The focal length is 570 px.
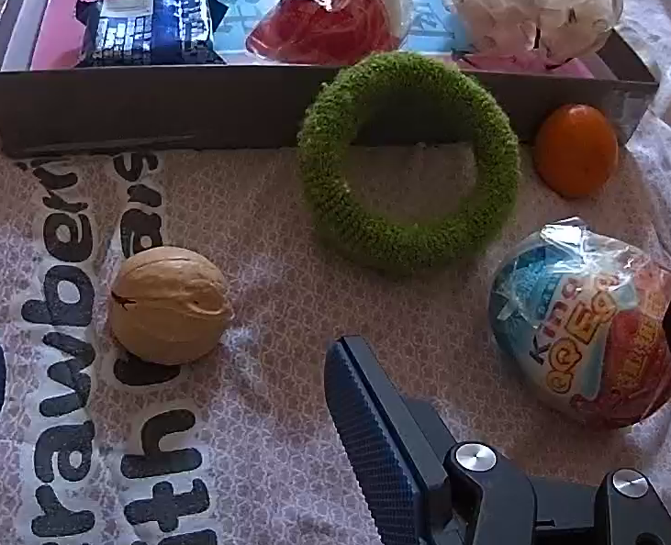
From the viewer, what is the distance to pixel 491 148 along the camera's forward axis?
0.18 m

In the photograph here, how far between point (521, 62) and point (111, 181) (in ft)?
0.69

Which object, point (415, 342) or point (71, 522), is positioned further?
point (415, 342)

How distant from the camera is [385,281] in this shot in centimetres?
18.7

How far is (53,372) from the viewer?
0.472ft

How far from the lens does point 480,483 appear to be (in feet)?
0.27

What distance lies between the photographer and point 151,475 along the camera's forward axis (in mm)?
137

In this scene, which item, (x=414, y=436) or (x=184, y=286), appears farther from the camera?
(x=184, y=286)

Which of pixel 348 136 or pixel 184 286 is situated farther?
pixel 348 136

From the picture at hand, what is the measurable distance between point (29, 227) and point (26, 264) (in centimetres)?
1.4

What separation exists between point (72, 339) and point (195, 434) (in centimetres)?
4.5

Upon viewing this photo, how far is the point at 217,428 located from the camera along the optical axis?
0.495ft

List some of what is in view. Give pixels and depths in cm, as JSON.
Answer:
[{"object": "walnut", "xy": [171, 316], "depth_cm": 14.4}]

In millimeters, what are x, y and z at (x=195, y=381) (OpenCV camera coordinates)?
(-38, 31, 156)

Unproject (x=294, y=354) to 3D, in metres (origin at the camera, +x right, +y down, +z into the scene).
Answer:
(-0.012, 0.025, 0.169)

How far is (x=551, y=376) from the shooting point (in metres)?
0.16

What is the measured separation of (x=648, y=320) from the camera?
146mm

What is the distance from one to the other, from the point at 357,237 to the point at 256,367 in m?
0.05
